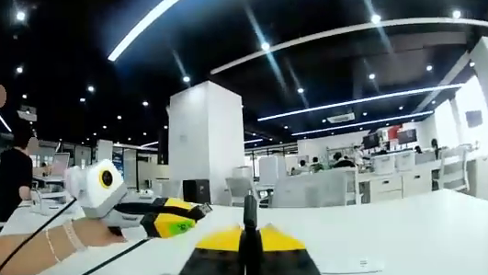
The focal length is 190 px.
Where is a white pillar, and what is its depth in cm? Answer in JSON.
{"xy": [206, 143], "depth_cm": 301.2}
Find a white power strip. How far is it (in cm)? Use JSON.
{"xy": [349, 265], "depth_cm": 27.5}
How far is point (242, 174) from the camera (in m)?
2.705
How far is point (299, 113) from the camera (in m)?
5.171
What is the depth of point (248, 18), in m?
2.343
